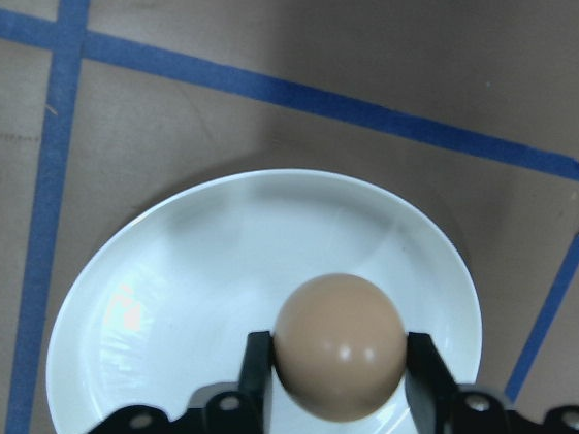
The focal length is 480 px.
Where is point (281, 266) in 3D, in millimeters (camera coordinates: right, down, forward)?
(-4, 21, 203)

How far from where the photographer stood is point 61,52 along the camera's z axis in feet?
0.552

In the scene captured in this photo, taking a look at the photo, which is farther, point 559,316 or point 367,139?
point 559,316

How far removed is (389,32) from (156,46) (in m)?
0.089

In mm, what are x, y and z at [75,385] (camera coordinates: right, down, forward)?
(-88, 69, 199)

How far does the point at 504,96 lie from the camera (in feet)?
0.657

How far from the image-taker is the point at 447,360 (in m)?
0.226

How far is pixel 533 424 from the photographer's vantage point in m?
0.102

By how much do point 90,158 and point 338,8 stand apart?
0.360ft

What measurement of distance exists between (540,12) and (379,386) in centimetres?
16.2

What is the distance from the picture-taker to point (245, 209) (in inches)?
7.53

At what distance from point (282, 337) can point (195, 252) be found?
0.067 meters

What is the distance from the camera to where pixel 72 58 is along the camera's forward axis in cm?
17.0

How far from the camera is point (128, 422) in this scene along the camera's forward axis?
105mm

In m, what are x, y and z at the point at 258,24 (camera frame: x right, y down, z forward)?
(-0.011, -0.072, 0.176)

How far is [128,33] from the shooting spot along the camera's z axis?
170mm

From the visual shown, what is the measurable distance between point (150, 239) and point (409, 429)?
0.159 metres

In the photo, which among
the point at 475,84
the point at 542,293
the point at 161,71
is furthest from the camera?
the point at 542,293

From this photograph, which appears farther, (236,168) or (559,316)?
(559,316)

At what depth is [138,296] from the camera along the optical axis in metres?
0.197

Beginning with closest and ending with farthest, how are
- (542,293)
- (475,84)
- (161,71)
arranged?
(161,71) → (475,84) → (542,293)

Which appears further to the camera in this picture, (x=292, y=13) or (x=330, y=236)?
(x=330, y=236)

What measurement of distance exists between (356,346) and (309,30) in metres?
0.117
